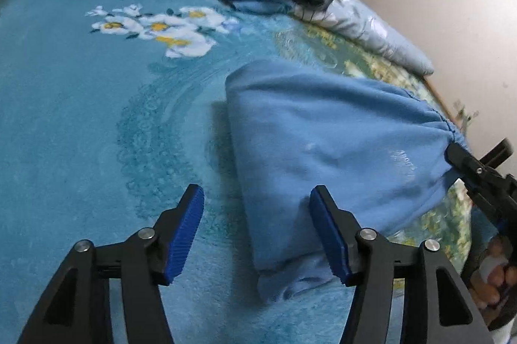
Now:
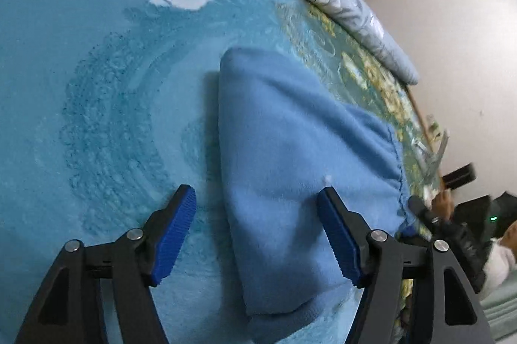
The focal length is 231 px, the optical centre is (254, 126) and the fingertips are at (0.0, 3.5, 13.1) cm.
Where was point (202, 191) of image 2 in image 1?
[223, 184]
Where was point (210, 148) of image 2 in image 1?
[227, 155]
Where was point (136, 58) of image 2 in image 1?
[164, 100]
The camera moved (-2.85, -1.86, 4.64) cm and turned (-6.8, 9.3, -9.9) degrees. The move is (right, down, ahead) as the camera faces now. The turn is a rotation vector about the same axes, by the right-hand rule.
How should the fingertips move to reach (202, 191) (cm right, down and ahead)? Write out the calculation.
Same point in image 1: (223, 184)
Lens distortion: small
Corrected for the turn = (223, 184) rotated by (6.8, -9.3, 9.9) degrees = (177, 148)
Disparity in y = 148 - 191 = -43 px
Pixels from centre = 148 - 126 = 22 px
Depth = (focal length * move down - pixels from centre * move ahead) / disparity = (231 * (-1.86) - 22 * 4.64) / (-43) = (-429.66 - 102.08) / (-43) = -531.74 / (-43) = 12.4 cm
Right of the camera ≈ -2.9 cm
Down from the camera ≈ 3.7 cm
Offset = (right, down, depth) - fingertips = (-2.9, 3.7, 12.4) - (0.0, 3.5, 13.1) = (-2.9, 0.2, -0.7) cm
Between the fingers? maybe
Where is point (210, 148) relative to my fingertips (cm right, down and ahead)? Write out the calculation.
Same point in image 1: (227, 155)
Lens distortion: small
Corrected for the turn = (227, 155) rotated by (6.8, -9.3, 9.9) degrees = (186, 120)
Disparity in y = 120 - 148 = -28 px
Pixels from centre = 120 - 126 = -6 px
Depth = (focal length * move down - pixels from centre * move ahead) / disparity = (231 * (-1.86) - (-6) * 4.64) / (-28) = (-429.66 - (-27.84)) / (-28) = -401.82 / (-28) = 14.4 cm
Right of the camera = (x - centre x) * depth / focal length = (210 - 254) * 14.4 / 231 = -2.7 cm
Down from the camera = (y - centre y) * depth / focal length = (148 - 126) * 14.4 / 231 = 1.4 cm
Offset = (right, down, depth) - fingertips = (-2.7, 1.4, 14.4) - (0.0, 3.5, 13.1) = (-2.7, -2.1, 1.3) cm
Between the fingers? no
